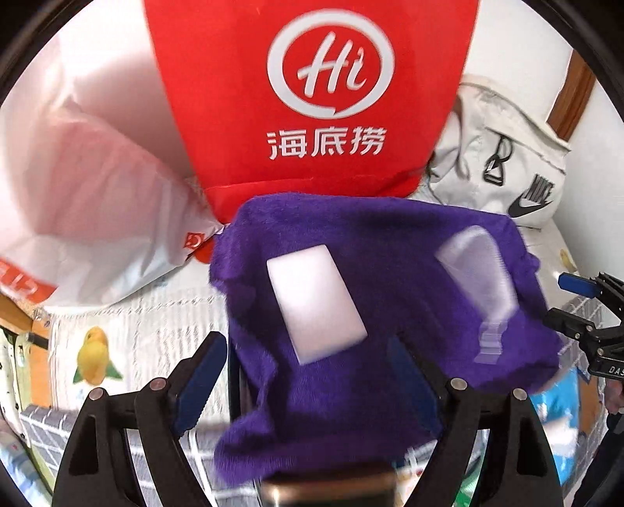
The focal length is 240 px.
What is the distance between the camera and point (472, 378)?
16.8 centimetres

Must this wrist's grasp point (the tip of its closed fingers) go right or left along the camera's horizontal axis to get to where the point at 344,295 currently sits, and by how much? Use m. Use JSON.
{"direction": "right", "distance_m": 0.027}

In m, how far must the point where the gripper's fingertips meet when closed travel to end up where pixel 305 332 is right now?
0.03

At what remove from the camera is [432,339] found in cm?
18.6

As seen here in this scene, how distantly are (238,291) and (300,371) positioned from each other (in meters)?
0.08

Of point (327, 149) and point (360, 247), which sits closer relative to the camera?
point (327, 149)

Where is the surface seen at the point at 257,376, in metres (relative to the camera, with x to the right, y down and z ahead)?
(-0.034, 0.072, 0.149)

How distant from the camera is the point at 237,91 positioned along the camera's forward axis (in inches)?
4.73

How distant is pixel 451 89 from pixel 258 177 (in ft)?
0.62

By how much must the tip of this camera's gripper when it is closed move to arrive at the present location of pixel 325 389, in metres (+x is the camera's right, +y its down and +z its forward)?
(0.013, 0.055, 0.036)

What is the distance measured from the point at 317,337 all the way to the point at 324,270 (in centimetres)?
5.1

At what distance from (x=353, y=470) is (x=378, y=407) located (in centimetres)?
6.3

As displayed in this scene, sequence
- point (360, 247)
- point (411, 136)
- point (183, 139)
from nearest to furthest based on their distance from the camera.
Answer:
point (183, 139) < point (411, 136) < point (360, 247)

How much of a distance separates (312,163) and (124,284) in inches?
7.69

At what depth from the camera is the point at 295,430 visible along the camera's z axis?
144mm

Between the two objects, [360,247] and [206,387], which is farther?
[360,247]

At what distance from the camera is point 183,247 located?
21.1cm

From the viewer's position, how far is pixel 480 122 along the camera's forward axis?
176 millimetres

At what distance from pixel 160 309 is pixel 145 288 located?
1.30 inches

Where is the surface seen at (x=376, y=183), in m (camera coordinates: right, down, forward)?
(0.067, -0.086, 0.218)

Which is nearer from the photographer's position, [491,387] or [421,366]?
[421,366]

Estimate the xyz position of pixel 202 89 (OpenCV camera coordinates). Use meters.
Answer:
(-0.069, -0.118, 0.112)

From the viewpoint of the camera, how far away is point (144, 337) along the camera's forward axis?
0.18 meters

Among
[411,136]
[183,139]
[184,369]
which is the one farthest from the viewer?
[411,136]

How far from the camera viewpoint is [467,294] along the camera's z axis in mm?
205

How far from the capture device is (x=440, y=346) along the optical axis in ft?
0.60

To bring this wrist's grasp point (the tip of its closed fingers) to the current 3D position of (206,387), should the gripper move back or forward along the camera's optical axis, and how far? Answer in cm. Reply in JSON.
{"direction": "back", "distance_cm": 4.8}
